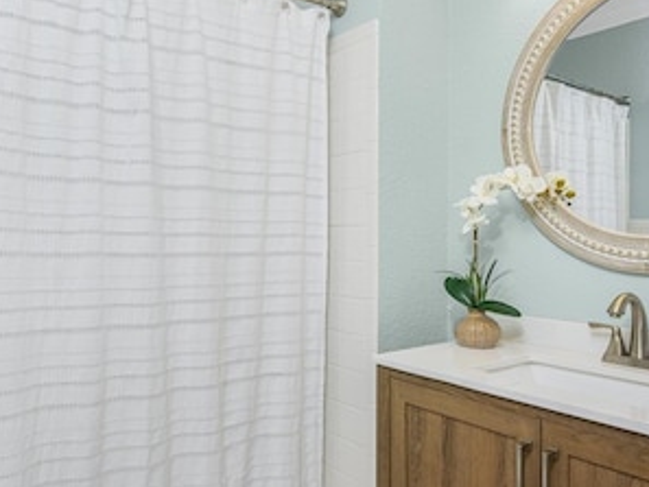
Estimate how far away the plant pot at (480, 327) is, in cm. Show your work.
Edge pixels: (454, 330), (501, 330)
Physical size ≈ 13.4 cm
Apparent size = 501 - 454 = 47 px
Focal length ≈ 570 px
Depth = focal length * physical size / apparent size = 570 * 13.4 / 47 = 162.5 cm
